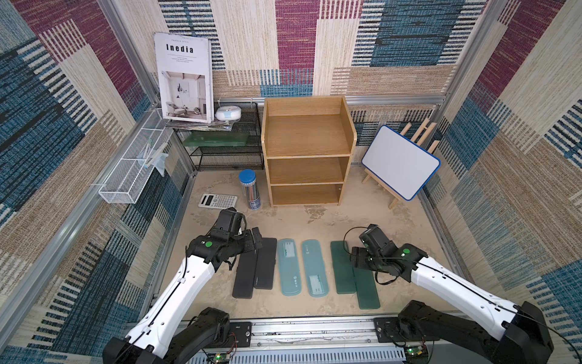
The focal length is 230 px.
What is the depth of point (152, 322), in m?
0.412
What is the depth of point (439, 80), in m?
0.920
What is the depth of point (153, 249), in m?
0.922
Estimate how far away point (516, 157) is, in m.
0.681
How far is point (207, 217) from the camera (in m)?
1.043
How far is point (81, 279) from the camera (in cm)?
61.5
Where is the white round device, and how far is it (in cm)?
(228, 113), 88.7 cm
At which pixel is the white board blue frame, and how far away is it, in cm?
(410, 167), 89.2 cm
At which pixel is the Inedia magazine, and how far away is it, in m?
(186, 63), 0.775 m
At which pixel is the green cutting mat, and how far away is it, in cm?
(195, 138), 101.3 cm
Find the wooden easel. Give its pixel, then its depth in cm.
(429, 129), 88.4 cm
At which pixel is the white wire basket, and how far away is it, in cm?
(124, 185), 71.3 cm
